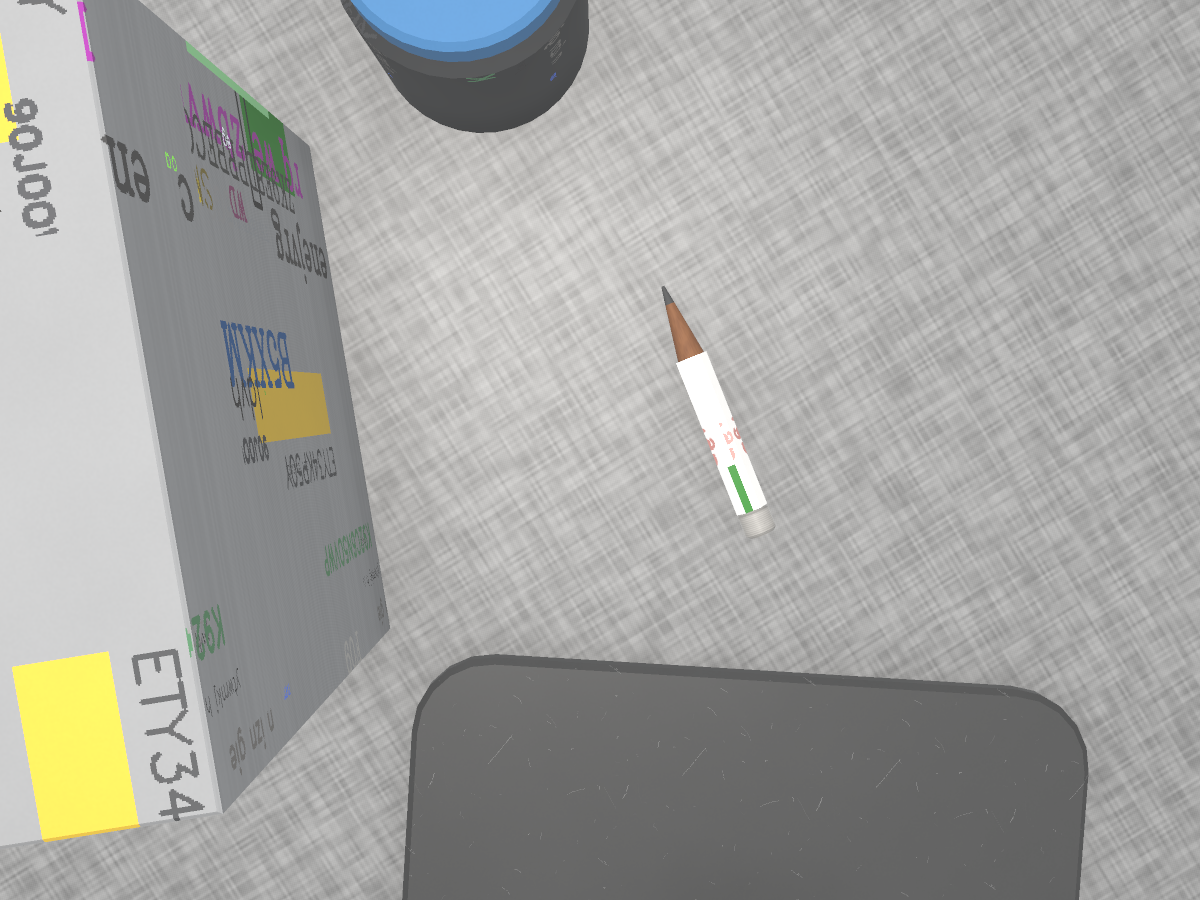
What distance is the spot at pixel (214, 106) from the camera at?
a: 6.7 inches
b: 13.7 inches

b: 13.7 inches

Are the camera and the spot at pixel (453, 410) separated by more than 10 inches?
a: Yes
b: No

a: Yes

Would you say the pencil seen at (719, 427) is behind the spot at pixel (481, 25), depth-wise, from the camera's view?
a: Yes
b: No

a: Yes

I'm checking: the spot at pixel (1085, 227) further than 10 inches from the camera?
a: No
b: Yes

b: Yes

How far is the pencil seen at (719, 427) from the spot at pixel (453, 410)?
a: 5.1 inches
b: 3.4 inches
c: 7.7 inches

b: 3.4 inches

Can you see whether the spot at pixel (492, 130) or the spot at pixel (24, 541) is farther from the camera?
a: the spot at pixel (24, 541)
b: the spot at pixel (492, 130)

b: the spot at pixel (492, 130)

